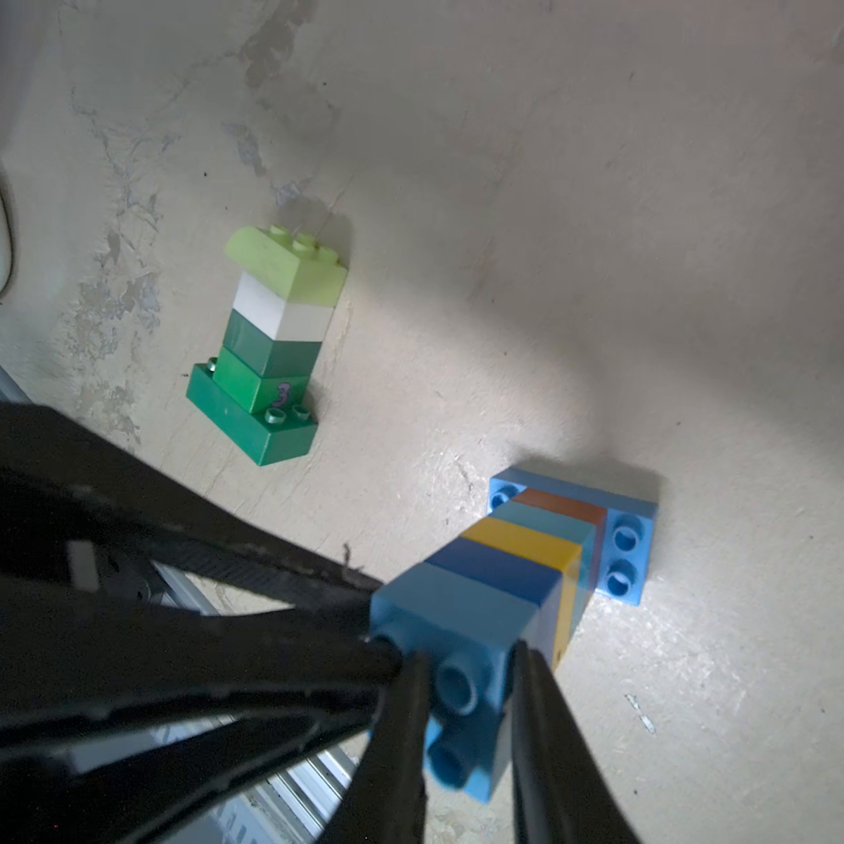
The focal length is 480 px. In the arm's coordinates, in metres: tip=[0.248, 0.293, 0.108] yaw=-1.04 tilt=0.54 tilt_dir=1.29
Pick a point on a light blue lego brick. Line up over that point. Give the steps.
Light blue lego brick: at (629, 540)
Spot straight below the gripper: (476, 688)
Offset right in the image: about 0.022 m
Offset up in the image: about 0.003 m
Image right, in the arm's axes = (cos(yaw), sin(yaw)) = (cos(-1.04), sin(-1.04)) = (0.506, -0.862)
Image up, in the arm's axes = (-sin(yaw), cos(yaw)) = (0.862, 0.506)
Move = offset right * image right + offset up * image up = 0.022 * (0.506, -0.862) + 0.003 * (0.862, 0.506) = (0.014, -0.017) m
Target = tip + move = (0.248, 0.293) + (0.014, -0.017) = (0.262, 0.276) m
Distance to move = sqrt(0.014^2 + (-0.017)^2) = 0.022 m
Lined up before the move (within 0.02 m)? 0.022 >= 0.02, so no
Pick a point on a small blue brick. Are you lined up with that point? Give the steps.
Small blue brick: at (525, 572)
Spot straight below the gripper: (476, 688)
Offset right in the image: about 0.004 m
Offset up in the image: about 0.017 m
Image right, in the arm's axes = (cos(yaw), sin(yaw)) = (cos(-1.04), sin(-1.04)) = (0.506, -0.862)
Image up, in the arm's axes = (-sin(yaw), cos(yaw)) = (0.862, 0.506)
Move = offset right * image right + offset up * image up = 0.004 * (0.506, -0.862) + 0.017 * (0.862, 0.506) = (0.017, 0.005) m
Target = tip + move = (0.248, 0.293) + (0.017, 0.005) = (0.265, 0.298) m
Distance to move = sqrt(0.017^2 + 0.005^2) = 0.018 m
Lined up (within 0.02 m)? 0.018 < 0.02, so yes
